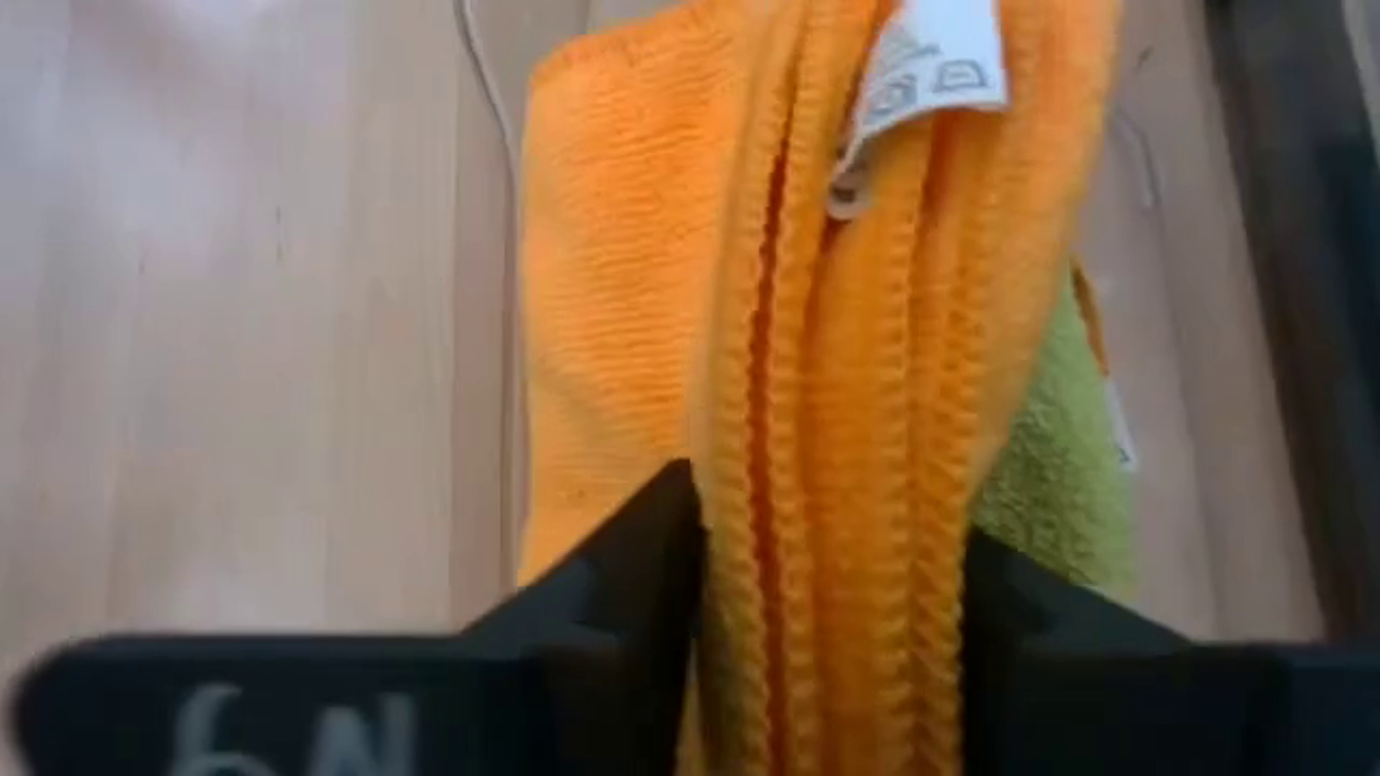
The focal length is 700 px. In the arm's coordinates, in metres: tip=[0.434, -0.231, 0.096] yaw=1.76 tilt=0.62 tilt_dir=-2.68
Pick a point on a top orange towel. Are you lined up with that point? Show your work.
Top orange towel: pixel (831, 324)
Where the gripper would land if lowered vertically: (761, 508)
Error right in the picture ≈ 0.012 m
Error up in the picture ≈ 0.019 m
Picture right, in the arm's axes = (cos(yaw), sin(yaw)) = (cos(1.76), sin(1.76)) = (-0.188, 0.982)
Picture up, in the arm's axes = (-sin(yaw), cos(yaw)) = (-0.982, -0.188)
Move = error right × picture right + error up × picture up = 0.012 × (-0.188, 0.982) + 0.019 × (-0.982, -0.188) = (-0.021, 0.008) m
Goal = tip + move = (0.434, -0.231) + (-0.021, 0.008) = (0.413, -0.223) m
Length of the move = √((-0.021)² + 0.008²) = 0.022 m
Lined up (within 0.02 m)? 0.022 ≥ 0.02, so no
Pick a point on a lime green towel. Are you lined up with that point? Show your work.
Lime green towel: pixel (1059, 466)
Where the gripper would land if lowered vertically: (761, 508)
Error right in the picture ≈ 0.044 m
Error up in the picture ≈ 0.005 m
Picture right, in the arm's axes = (cos(yaw), sin(yaw)) = (cos(1.76), sin(1.76)) = (-0.188, 0.982)
Picture up, in the arm's axes = (-sin(yaw), cos(yaw)) = (-0.982, -0.188)
Move = error right × picture right + error up × picture up = 0.044 × (-0.188, 0.982) + 0.005 × (-0.982, -0.188) = (-0.013, 0.042) m
Goal = tip + move = (0.434, -0.231) + (-0.013, 0.042) = (0.421, -0.189) m
Length of the move = √((-0.013)² + 0.042²) = 0.044 m
Lined up (within 0.02 m)? 0.044 ≥ 0.02, so no
